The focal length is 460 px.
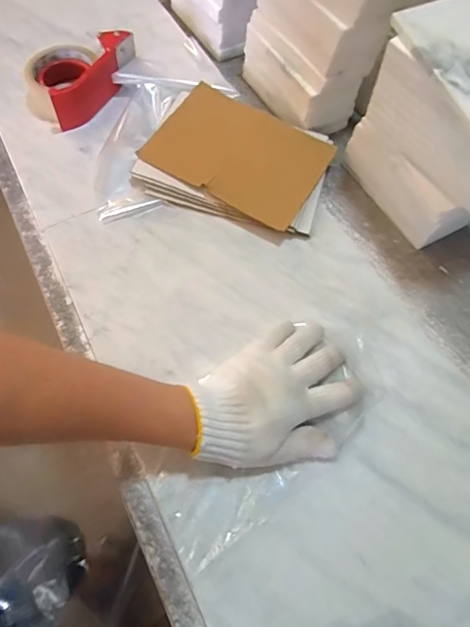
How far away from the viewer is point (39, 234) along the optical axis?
1.645 ft

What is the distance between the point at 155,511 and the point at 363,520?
0.175m

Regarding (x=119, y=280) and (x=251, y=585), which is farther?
(x=119, y=280)

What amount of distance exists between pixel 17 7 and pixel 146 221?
462 mm

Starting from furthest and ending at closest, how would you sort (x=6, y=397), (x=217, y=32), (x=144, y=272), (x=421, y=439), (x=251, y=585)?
(x=217, y=32)
(x=144, y=272)
(x=421, y=439)
(x=251, y=585)
(x=6, y=397)

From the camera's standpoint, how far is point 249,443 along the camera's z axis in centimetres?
38.4

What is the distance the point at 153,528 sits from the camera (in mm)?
401

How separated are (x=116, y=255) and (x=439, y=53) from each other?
357mm

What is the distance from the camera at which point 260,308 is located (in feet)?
1.563

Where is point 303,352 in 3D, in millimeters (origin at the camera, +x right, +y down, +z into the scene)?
(63, 36, 438)

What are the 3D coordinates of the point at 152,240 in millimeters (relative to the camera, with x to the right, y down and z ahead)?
(-93, -83, 504)

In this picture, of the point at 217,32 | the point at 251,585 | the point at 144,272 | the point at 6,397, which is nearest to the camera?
the point at 6,397

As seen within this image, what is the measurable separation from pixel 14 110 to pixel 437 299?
0.578m

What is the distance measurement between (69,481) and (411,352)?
22.48 inches

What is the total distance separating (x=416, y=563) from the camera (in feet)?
1.315

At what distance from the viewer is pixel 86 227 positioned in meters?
0.502

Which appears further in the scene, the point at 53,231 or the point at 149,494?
the point at 53,231

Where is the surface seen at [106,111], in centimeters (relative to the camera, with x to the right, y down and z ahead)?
(-17.1, -26.9, 57.5)

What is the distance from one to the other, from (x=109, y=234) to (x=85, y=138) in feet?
0.503

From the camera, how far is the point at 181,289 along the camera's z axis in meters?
0.479

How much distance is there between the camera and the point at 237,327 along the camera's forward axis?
1.529ft

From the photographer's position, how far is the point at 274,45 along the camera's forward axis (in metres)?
0.549

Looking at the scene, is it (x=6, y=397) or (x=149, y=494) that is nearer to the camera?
(x=6, y=397)
